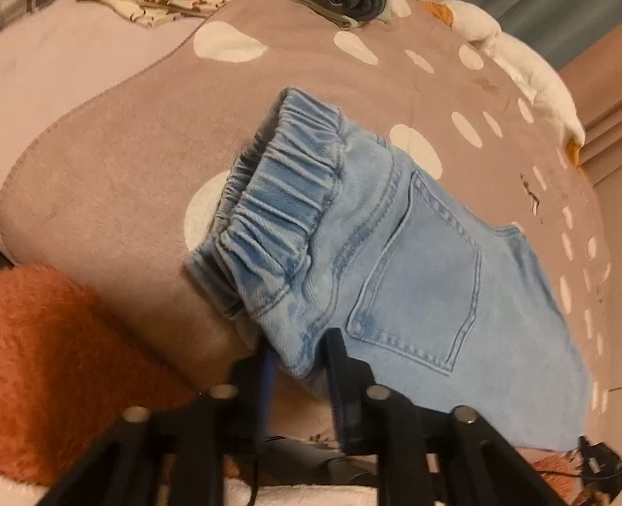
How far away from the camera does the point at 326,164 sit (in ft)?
0.366

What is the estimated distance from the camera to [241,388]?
0.256 feet

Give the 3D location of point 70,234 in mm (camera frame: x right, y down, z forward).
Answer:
(-117, -11, 105)

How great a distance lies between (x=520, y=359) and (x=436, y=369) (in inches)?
5.89

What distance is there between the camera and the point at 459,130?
1.118 ft

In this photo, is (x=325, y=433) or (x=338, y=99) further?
(x=338, y=99)

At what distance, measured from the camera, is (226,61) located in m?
0.189

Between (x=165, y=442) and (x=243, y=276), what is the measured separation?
0.059m

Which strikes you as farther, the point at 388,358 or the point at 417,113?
the point at 417,113

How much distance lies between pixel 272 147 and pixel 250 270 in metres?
0.048

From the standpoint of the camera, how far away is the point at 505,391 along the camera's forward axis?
0.187 metres

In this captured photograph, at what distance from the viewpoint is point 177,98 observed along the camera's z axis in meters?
0.156

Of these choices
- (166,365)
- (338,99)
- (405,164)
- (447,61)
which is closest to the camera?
(166,365)

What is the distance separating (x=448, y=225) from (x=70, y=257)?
218mm

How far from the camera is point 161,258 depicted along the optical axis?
0.403ft

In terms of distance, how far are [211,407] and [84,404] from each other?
6.6cm

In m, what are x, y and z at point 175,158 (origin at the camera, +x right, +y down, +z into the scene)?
(-0.075, -0.053, 0.142)

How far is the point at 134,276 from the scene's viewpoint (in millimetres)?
115

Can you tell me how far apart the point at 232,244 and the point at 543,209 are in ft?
2.006

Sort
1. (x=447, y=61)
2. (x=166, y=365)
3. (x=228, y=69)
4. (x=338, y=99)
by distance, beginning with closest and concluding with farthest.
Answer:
(x=166, y=365) < (x=228, y=69) < (x=338, y=99) < (x=447, y=61)

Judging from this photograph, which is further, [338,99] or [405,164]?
[338,99]

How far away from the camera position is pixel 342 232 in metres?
0.117

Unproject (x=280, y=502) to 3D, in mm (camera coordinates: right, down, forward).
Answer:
(-23, 199, 165)
